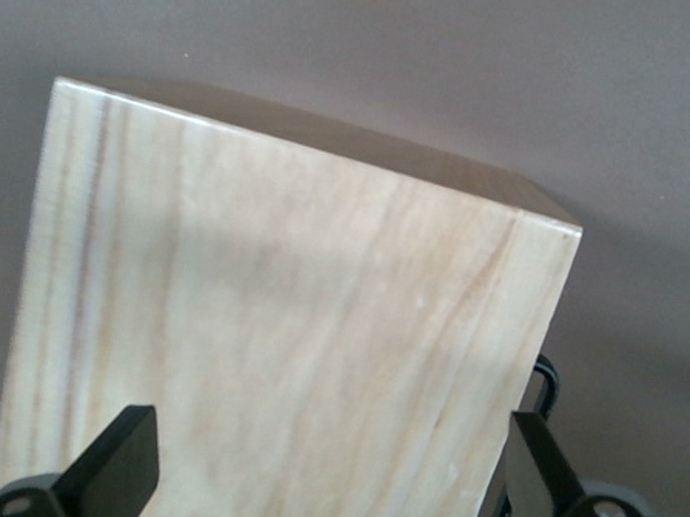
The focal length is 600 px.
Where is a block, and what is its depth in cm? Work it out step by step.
Location: (324, 293)
Opposite edges: (19, 311), (521, 391)
Apparent size = √((521 − 19)² + (391 − 311)²) = 508 px
True size ≈ 25.7 cm
Depth = focal length × true size / apparent size = 600 × 25.7 / 508 = 30.4 cm
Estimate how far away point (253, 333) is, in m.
0.295
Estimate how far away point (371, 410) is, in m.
0.298
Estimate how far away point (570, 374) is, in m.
0.507
